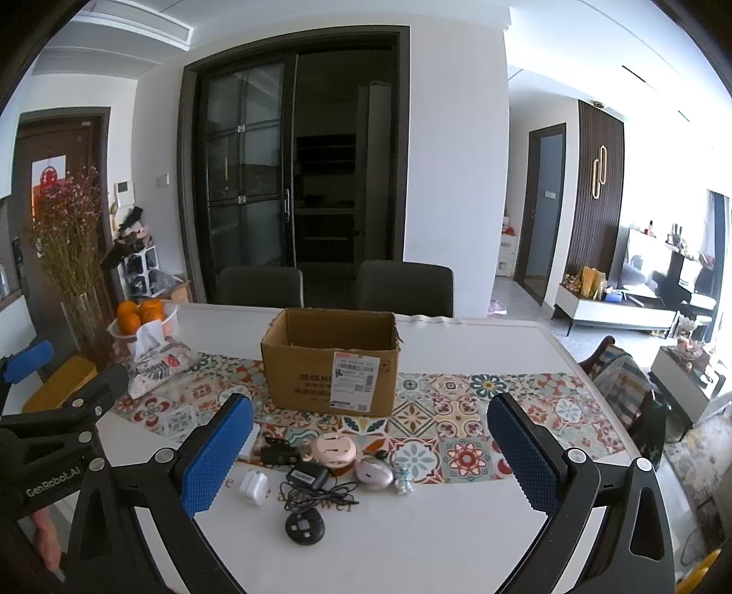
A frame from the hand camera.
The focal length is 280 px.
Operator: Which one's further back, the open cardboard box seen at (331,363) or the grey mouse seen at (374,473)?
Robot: The open cardboard box.
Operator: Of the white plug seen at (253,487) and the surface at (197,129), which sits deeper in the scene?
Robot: The surface at (197,129).
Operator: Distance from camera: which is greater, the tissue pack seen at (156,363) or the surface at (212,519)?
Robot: The tissue pack seen at (156,363).
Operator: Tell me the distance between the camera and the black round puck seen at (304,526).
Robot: About 11.4 inches.
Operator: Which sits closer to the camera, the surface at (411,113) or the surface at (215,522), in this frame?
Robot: The surface at (215,522).
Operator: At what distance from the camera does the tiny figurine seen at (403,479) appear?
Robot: About 14.7 inches.
